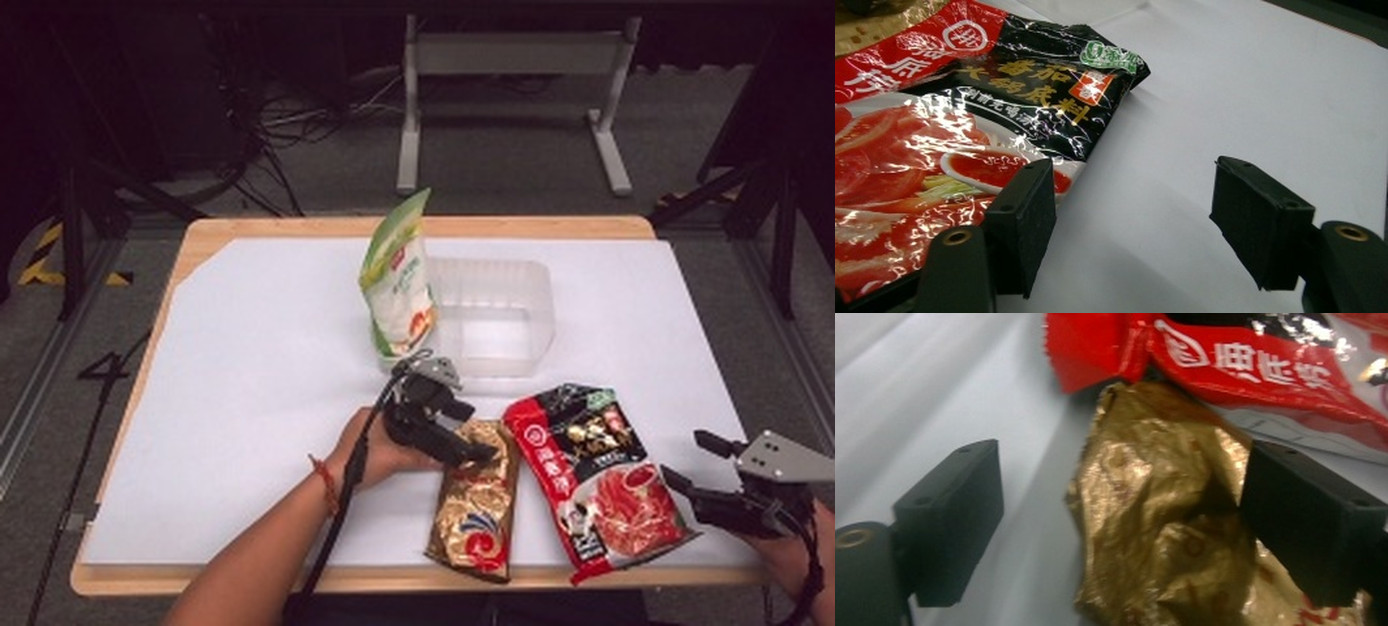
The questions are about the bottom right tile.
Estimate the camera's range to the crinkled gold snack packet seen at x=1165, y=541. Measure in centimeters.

8.3 cm

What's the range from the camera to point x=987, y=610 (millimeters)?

89 mm

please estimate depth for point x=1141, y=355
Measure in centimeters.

11.3 cm

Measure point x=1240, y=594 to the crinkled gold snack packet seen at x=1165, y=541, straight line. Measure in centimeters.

2.1 cm

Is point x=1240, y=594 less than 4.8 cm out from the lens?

no

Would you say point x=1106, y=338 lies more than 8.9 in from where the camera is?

no

